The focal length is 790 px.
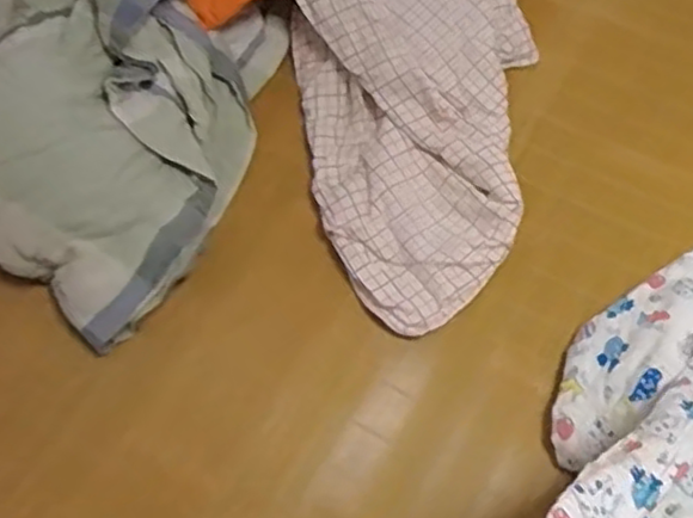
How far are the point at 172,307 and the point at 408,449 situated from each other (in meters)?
0.30

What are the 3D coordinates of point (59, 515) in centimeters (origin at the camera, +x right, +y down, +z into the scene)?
(-26.0, 23.8, 83.0)

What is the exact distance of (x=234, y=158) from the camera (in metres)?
0.97

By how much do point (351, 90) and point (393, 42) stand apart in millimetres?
78

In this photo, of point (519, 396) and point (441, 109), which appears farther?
point (441, 109)

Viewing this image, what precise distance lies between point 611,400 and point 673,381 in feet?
0.21

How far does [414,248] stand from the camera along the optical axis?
0.88m

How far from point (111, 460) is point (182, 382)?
0.09 m

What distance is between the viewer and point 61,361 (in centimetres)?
91.7

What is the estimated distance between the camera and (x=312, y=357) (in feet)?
2.82

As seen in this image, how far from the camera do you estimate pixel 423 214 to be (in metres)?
0.90

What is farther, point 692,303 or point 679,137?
point 679,137

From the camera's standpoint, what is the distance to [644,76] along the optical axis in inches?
38.14

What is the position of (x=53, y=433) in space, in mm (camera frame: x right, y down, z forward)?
(-283, 172, 880)

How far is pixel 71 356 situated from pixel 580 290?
21.75 inches

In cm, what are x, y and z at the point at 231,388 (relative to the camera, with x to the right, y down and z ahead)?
(-11.0, 13.1, 85.9)

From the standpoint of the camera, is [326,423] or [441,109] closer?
[326,423]

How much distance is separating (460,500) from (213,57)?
1.902 feet

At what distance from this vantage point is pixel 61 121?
2.890ft

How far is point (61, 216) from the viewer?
0.86 meters

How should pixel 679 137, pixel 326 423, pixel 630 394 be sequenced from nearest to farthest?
pixel 630 394, pixel 326 423, pixel 679 137

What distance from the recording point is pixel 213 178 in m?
0.94

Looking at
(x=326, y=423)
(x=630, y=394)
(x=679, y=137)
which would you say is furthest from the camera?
(x=679, y=137)
